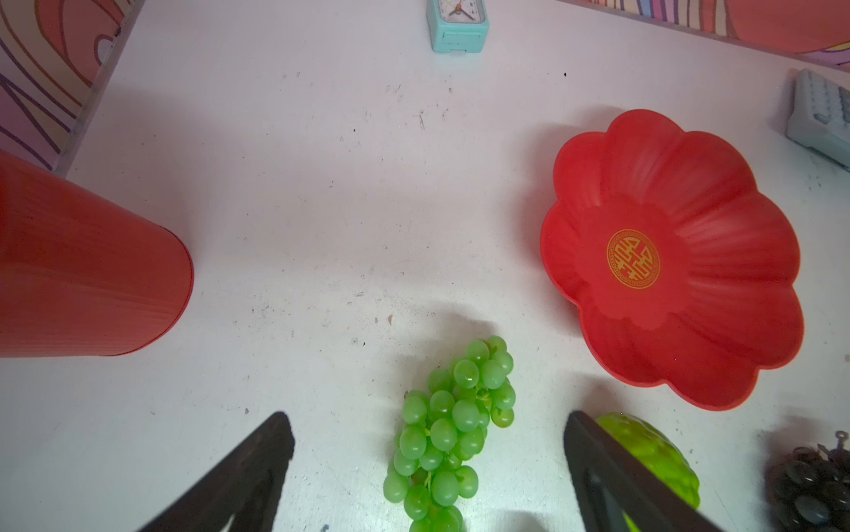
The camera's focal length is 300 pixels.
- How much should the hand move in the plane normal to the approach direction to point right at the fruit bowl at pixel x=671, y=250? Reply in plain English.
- To line the gripper up with the fruit bowl at pixel x=671, y=250 in its own frame, it should move 26.5 cm right and 4.6 cm down.
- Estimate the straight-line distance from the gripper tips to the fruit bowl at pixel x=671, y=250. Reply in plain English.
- Measured at the fingertips, my distance to the fruit bowl is 35.2 cm.
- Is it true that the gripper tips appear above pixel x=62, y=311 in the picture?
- No.
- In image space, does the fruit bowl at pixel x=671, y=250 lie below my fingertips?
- No.
